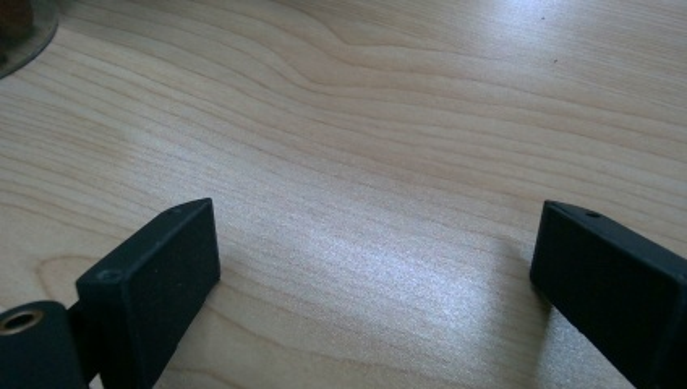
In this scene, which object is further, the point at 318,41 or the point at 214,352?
the point at 318,41

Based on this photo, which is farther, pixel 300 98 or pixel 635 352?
pixel 300 98

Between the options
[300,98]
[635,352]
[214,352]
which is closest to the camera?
[635,352]

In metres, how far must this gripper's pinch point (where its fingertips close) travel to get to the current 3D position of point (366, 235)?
0.024

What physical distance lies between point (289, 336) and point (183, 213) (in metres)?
0.059

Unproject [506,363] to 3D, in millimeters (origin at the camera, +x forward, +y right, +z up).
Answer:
(115, 54, -55)

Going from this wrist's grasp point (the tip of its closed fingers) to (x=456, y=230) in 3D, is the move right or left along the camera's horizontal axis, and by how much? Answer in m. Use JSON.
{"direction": "right", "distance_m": 0.035}

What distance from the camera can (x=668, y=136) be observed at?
160 mm

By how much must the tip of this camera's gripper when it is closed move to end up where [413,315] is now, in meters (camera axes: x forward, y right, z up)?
(0.009, 0.016, -0.035)

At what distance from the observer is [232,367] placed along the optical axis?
114 millimetres

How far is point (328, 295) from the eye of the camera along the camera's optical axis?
124mm

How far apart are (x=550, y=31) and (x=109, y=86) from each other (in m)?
0.229

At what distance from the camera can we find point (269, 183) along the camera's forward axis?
145mm

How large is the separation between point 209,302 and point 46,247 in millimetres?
70

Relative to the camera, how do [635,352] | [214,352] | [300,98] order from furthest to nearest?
1. [300,98]
2. [214,352]
3. [635,352]

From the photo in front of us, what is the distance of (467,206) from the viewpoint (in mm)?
142

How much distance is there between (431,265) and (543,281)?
38mm

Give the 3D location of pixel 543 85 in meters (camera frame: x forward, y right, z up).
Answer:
(0.173, 0.099, 0.055)

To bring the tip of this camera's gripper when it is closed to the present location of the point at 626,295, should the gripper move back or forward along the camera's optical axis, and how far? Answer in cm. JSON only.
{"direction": "back", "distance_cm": 4.0}

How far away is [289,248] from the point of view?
132 mm

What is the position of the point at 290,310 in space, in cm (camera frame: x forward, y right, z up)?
(12.2, -1.8, -4.0)

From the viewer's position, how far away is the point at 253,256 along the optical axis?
131 millimetres

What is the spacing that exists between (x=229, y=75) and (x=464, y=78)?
0.116 meters

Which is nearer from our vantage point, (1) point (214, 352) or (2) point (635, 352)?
(2) point (635, 352)

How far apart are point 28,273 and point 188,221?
0.309 ft

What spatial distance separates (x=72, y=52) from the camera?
0.178 m

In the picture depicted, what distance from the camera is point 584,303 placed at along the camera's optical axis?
8.4cm
